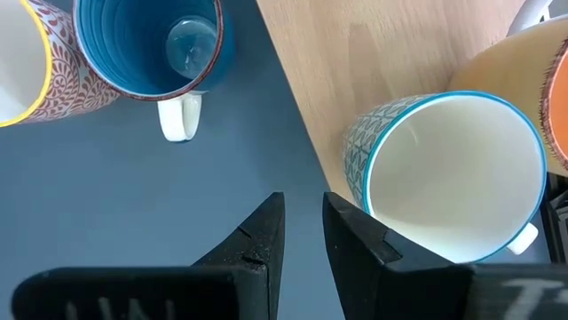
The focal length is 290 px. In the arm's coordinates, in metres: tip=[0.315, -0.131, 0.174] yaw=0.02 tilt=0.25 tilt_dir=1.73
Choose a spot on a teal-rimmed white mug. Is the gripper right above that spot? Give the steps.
Teal-rimmed white mug: pixel (453, 178)
Where the gripper would land: (301, 158)
Offset right in the picture ≈ 0.096 m
Offset up in the picture ≈ -0.001 m
Picture right, in the arm's axes = (cos(yaw), sin(yaw)) = (cos(0.02), sin(0.02)) = (1.000, 0.020)
Picture up, in the arm's axes = (-sin(yaw), cos(yaw)) = (-0.020, 1.000)
Move = offset right × picture right + offset up × picture up = 0.096 × (1.000, 0.020) + (-0.001) × (-0.020, 1.000) = (0.096, 0.001) m
Goal = tip + move = (0.315, -0.131) + (0.096, 0.001) = (0.411, -0.130) m
Length of the move = √(0.096² + 0.001²) = 0.096 m
Lined up (within 0.02 m)? 0.096 ≥ 0.02, so no
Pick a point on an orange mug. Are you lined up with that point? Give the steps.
Orange mug: pixel (550, 98)
Where the gripper would land: (301, 158)
Offset right in the picture ≈ 0.109 m
Offset up in the picture ≈ 0.044 m
Picture right, in the arm's axes = (cos(yaw), sin(yaw)) = (cos(0.02), sin(0.02)) = (1.000, 0.020)
Picture up, in the arm's axes = (-sin(yaw), cos(yaw)) = (-0.020, 1.000)
Move = offset right × picture right + offset up × picture up = 0.109 × (1.000, 0.020) + 0.044 × (-0.020, 1.000) = (0.108, 0.046) m
Goal = tip + move = (0.315, -0.131) + (0.108, 0.046) = (0.423, -0.085) m
Length of the move = √(0.108² + 0.046²) = 0.117 m
Lined up (within 0.02 m)? 0.117 ≥ 0.02, so no
